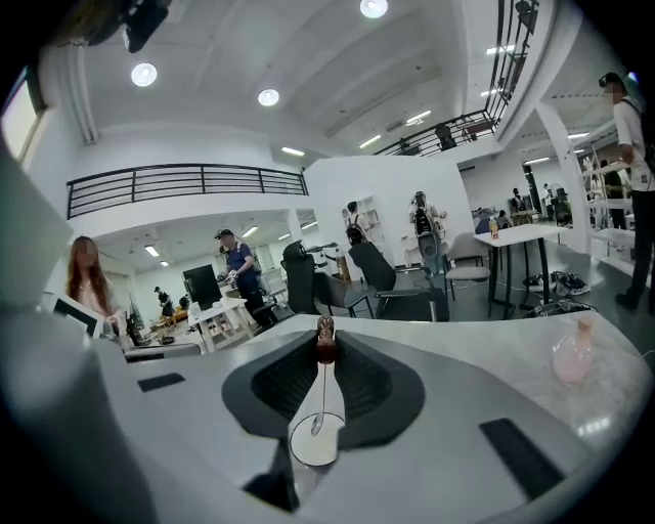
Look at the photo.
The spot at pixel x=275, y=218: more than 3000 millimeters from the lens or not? yep
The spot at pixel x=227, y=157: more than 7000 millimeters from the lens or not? nope
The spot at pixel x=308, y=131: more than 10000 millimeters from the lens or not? nope
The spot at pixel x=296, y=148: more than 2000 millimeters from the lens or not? yep
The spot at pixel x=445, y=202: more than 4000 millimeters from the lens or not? nope
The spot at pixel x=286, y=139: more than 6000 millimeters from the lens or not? nope
